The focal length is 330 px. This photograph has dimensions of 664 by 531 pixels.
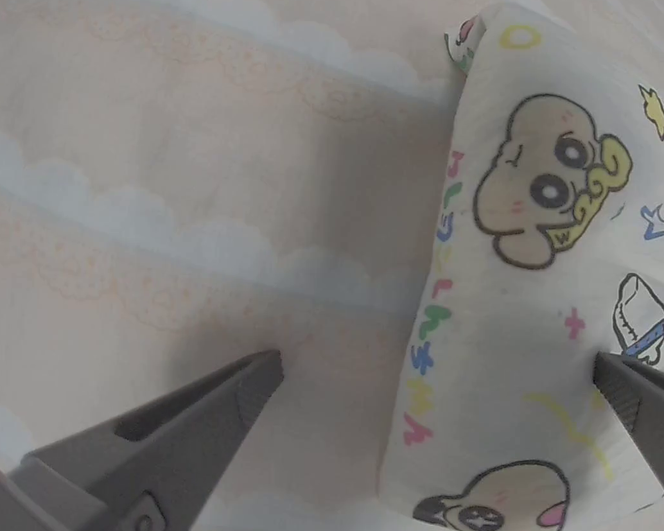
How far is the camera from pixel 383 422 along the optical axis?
101mm

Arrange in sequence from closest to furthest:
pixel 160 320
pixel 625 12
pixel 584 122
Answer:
1. pixel 584 122
2. pixel 160 320
3. pixel 625 12

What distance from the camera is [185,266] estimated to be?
9.5 centimetres

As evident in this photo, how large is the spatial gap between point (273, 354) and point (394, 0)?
135 mm

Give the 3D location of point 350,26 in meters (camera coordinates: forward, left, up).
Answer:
(0.103, -0.002, 0.085)

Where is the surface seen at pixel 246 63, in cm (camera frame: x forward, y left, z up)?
(9.9, 3.2, 6.3)

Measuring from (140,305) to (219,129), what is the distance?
5.5 cm

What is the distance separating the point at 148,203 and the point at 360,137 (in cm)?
6.8

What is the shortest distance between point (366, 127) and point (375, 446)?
0.102m

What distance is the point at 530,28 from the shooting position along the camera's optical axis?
7.0 centimetres

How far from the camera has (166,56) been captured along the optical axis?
96 mm

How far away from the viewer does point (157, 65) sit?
9.6cm

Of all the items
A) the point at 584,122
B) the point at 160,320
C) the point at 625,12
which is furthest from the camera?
the point at 625,12

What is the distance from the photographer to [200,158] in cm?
9.7

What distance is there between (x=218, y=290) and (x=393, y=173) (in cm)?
6.4

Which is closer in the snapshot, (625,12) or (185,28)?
(185,28)

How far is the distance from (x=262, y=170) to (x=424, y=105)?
6.1 cm

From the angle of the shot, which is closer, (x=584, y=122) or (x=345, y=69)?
(x=584, y=122)

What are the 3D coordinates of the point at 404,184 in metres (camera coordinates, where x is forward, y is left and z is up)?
(0.106, -0.023, 0.026)

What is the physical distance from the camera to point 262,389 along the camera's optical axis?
0.299 ft

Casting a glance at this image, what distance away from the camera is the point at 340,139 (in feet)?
0.338

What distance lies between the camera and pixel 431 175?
0.107 meters
